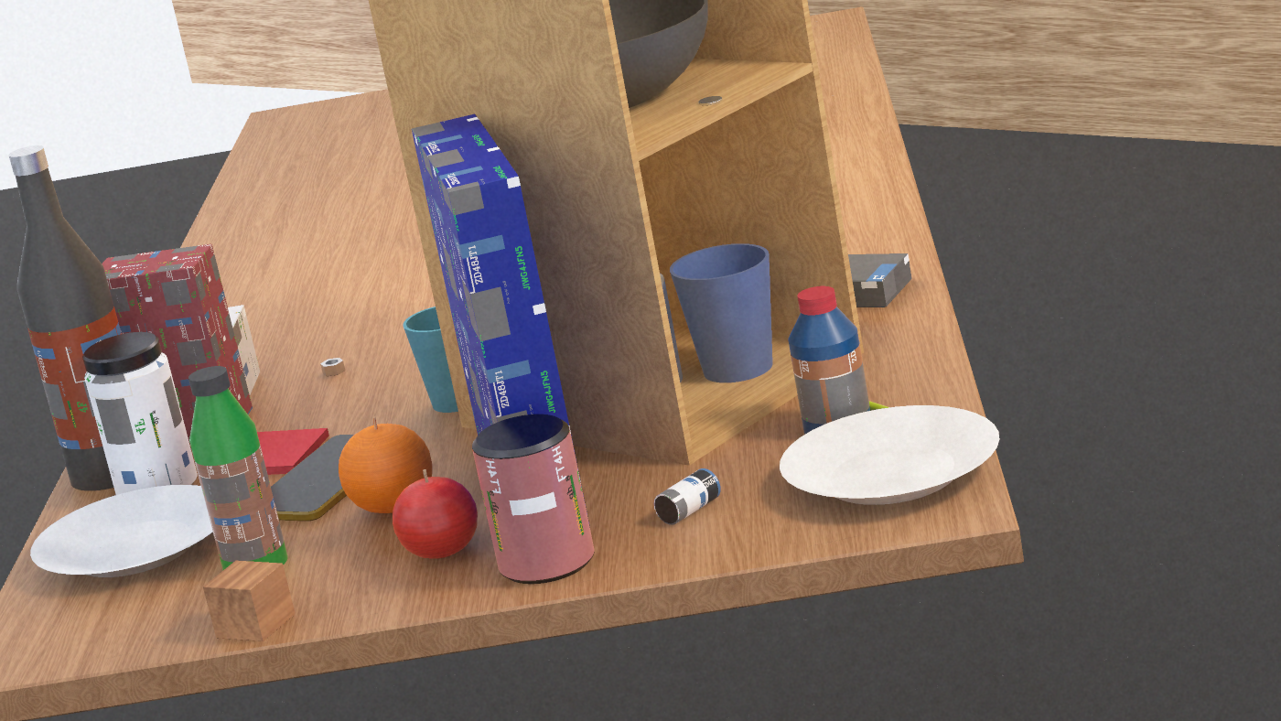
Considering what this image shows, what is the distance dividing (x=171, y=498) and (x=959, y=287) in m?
2.94

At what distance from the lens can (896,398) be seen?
2.23 metres

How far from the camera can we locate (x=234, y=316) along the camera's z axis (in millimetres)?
2523

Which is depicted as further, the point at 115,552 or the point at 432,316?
the point at 432,316

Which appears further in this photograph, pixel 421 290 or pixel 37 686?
pixel 421 290

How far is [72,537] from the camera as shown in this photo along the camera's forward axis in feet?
7.36

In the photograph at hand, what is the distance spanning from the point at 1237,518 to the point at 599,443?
1.93 m

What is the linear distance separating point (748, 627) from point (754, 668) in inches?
5.11

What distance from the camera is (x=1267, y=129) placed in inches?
215.32

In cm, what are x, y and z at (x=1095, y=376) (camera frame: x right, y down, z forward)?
(76.2, 2.7, 452.2)

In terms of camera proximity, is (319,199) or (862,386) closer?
(862,386)

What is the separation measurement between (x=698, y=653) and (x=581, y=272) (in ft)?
5.71

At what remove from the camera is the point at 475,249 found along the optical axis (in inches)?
78.97

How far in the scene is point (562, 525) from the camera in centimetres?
200.6

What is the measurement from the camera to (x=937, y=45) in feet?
19.45

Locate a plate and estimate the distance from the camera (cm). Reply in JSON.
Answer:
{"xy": [124, 532], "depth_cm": 225.0}

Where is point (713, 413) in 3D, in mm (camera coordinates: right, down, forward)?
(61, 44, 2256)

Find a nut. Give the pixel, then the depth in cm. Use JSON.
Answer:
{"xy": [332, 367], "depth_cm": 252.7}

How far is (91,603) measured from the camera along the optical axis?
2136mm
